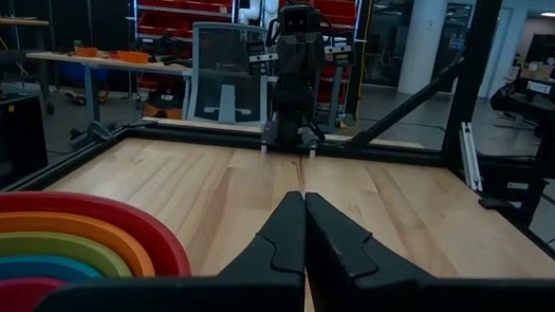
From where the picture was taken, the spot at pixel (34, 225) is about 27.0cm away.
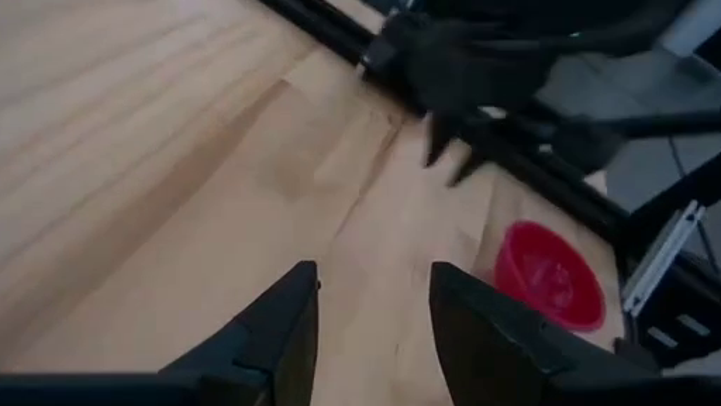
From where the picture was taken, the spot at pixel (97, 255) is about 28.8cm away.
